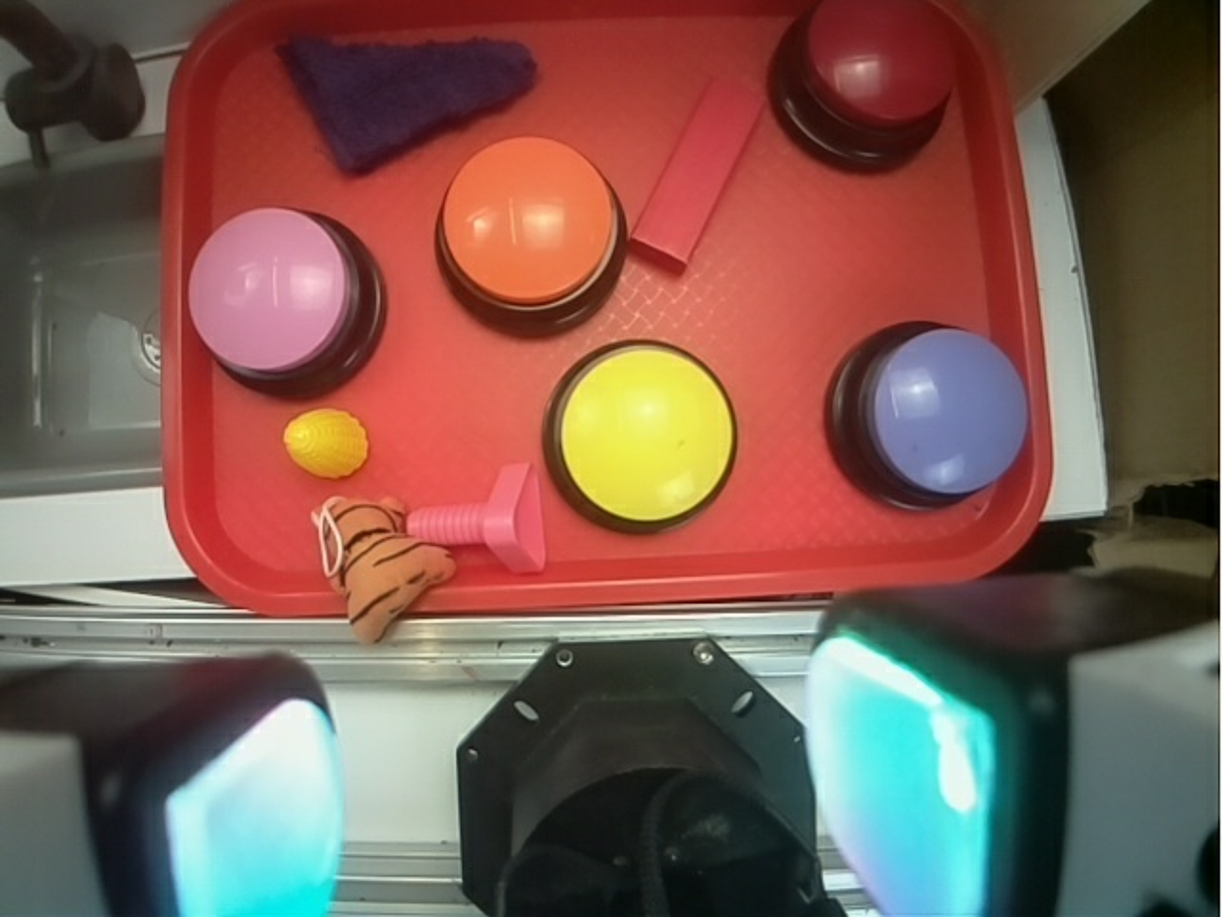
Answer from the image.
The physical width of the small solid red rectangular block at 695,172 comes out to 2.8 centimetres.
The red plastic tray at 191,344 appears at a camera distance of 29.1 centimetres.
